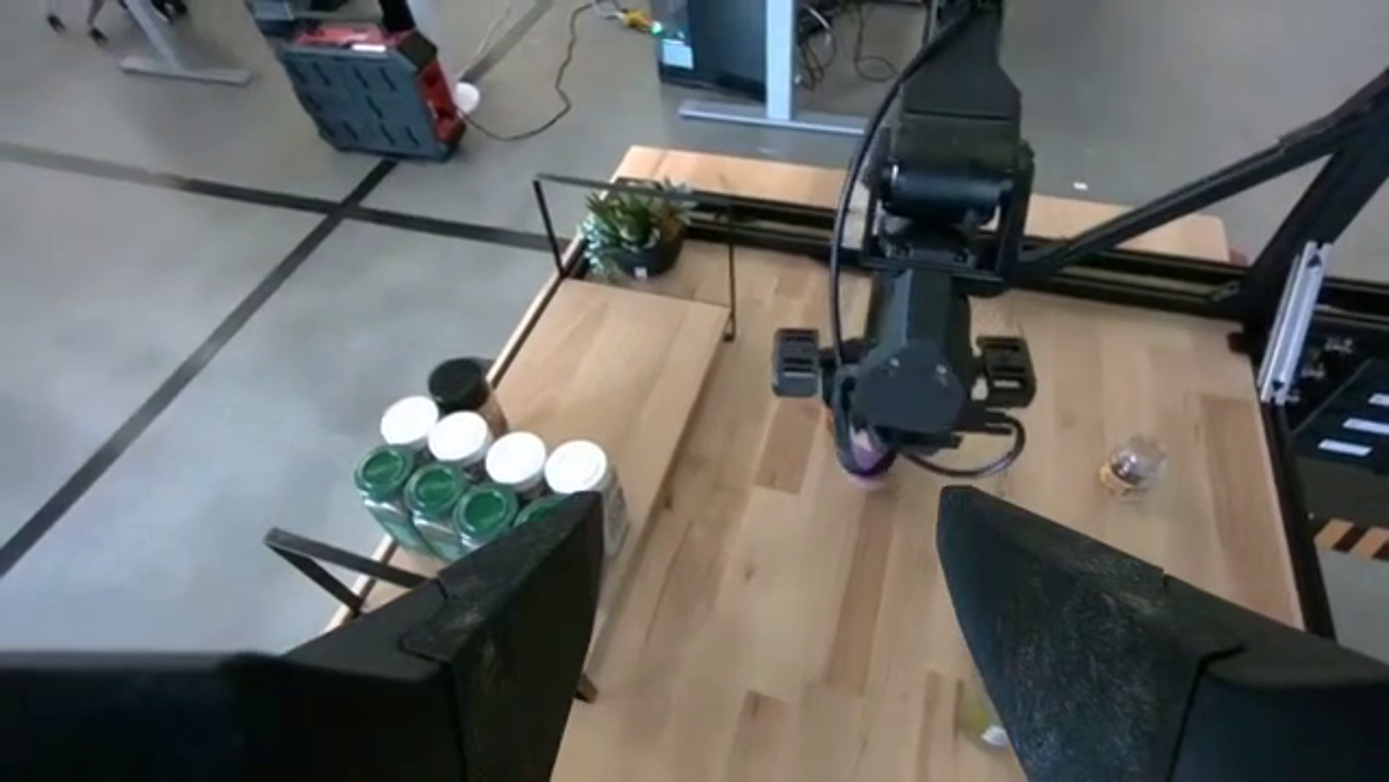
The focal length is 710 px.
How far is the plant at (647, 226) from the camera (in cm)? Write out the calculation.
Physical span ~ 11.9 cm
Opposite edges: (585, 238), (687, 219)
Apparent span = sqrt((687 - 585)**2 + (238 - 219)**2) = 104 px
Distance = focal length * physical span / apparent span = 710 * 11.9 / 104 = 81.2 cm
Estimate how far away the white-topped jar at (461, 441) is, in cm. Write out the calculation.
Physical span ~ 4.2 cm
Opposite edges: (452, 462), (475, 413)
Apparent span = sqrt((475 - 452)**2 + (462 - 413)**2) = 54 px
Distance = focal length * physical span / apparent span = 710 * 4.2 / 54 = 55.2 cm
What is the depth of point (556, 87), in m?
2.765
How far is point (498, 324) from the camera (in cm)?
194.4
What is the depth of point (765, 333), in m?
0.785
